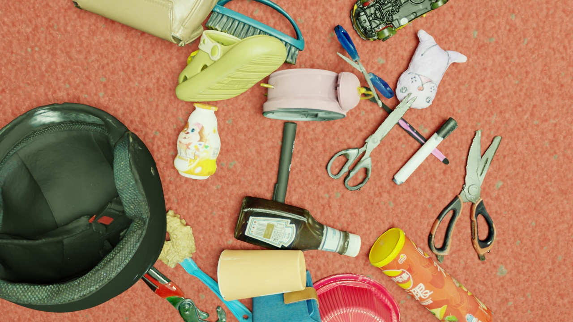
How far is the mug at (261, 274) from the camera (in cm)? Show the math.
Edge pixels: (217, 273), (306, 273)
Physical span across the view ~ 13.6 cm
Span in the image = 306 - 217 = 89 px
Focal length ~ 410 px
Distance from the camera = focal length * physical span / span in the image = 410 * 13.6 / 89 = 62.7 cm
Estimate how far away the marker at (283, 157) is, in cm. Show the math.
Edge pixels: (291, 122), (278, 201)
Physical span across the view ~ 12.6 cm
Span in the image = sqrt((291 - 278)**2 + (201 - 122)**2) = 80 px
Distance from the camera = focal length * physical span / span in the image = 410 * 12.6 / 80 = 64.6 cm
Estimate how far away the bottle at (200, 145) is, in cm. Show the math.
Edge pixels: (206, 104), (192, 178)
Physical span across the view ~ 11.3 cm
Span in the image = sqrt((206 - 192)**2 + (178 - 104)**2) = 75 px
Distance from the camera = focal length * physical span / span in the image = 410 * 11.3 / 75 = 61.8 cm
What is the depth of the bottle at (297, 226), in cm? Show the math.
Edge pixels: (238, 216), (360, 246)
Physical span across the view ~ 19.7 cm
Span in the image = sqrt((360 - 238)**2 + (246 - 216)**2) = 126 px
Distance from the camera = focal length * physical span / span in the image = 410 * 19.7 / 126 = 64.1 cm
